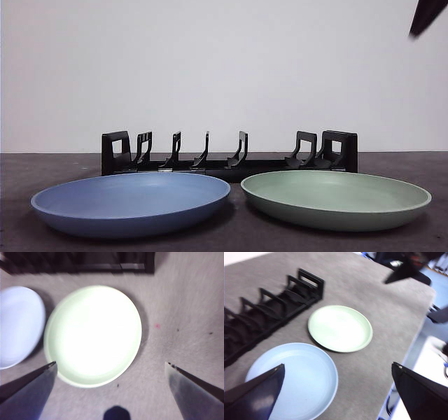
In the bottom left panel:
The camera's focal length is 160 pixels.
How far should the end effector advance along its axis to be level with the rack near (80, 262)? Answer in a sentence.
The fingertips would come level with the rack near (80, 262) after a forward move of 29.5 cm.
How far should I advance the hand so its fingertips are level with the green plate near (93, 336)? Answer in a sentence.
The green plate near (93, 336) lies ahead of the gripper tips, along the gripper axis, by 18.8 cm.
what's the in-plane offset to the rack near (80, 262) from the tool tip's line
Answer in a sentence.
Lining the jaws up with the rack near (80, 262) requires a translation of 7.9 cm to the left and 9.7 cm up.
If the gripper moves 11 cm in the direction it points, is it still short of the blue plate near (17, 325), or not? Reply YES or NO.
YES
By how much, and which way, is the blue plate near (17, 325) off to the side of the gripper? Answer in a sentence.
Measured sideways from the fingers, the position of the blue plate near (17, 325) is 23.6 cm to the left.
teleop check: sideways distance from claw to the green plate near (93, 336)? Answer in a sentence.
The left/right displacement of the green plate near (93, 336) relative to the tool tip is 4.4 cm to the left.
